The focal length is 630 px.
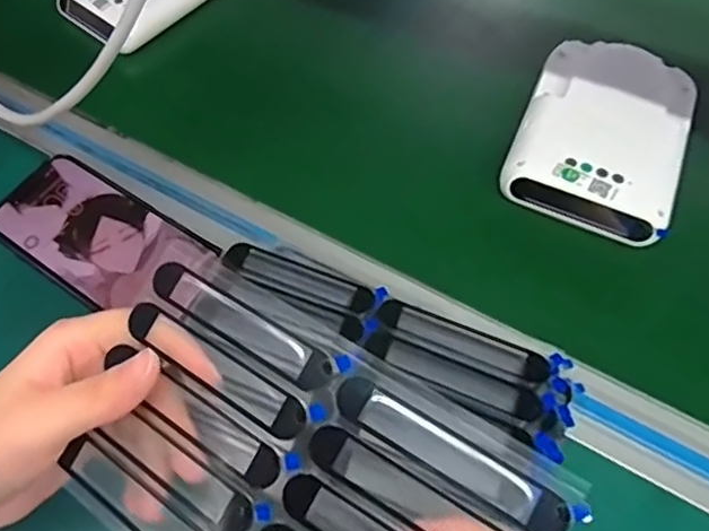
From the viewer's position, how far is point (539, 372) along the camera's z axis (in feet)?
1.067

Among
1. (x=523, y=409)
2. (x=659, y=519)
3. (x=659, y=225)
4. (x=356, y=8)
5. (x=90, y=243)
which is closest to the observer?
(x=523, y=409)

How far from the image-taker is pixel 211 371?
24.1cm

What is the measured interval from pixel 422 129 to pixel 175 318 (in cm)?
59.5

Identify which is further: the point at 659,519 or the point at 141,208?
the point at 659,519

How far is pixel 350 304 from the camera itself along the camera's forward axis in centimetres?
33.3

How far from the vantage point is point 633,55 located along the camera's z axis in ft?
1.561

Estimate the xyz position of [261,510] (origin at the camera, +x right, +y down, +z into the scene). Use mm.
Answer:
(-34, 84, 228)

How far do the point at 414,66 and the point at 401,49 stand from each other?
0.087 ft

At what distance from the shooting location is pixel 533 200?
42.2 centimetres

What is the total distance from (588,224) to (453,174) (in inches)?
16.12

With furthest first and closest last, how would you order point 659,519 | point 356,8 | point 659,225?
point 356,8 → point 659,519 → point 659,225

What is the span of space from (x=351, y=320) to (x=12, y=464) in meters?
0.169

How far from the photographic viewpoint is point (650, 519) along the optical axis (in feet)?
1.553

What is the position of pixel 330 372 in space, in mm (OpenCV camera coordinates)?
(-11, 37, 233)

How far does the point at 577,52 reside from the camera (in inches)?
18.88

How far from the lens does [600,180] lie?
413 millimetres

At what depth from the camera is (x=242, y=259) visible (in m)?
0.337

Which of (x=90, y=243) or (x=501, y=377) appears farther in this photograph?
(x=90, y=243)

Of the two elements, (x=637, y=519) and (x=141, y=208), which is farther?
(x=637, y=519)

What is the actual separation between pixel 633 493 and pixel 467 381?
22.5 cm

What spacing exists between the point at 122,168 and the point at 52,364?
20.3cm

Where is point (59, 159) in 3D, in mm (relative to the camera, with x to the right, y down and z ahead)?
(-199, -70, 390)
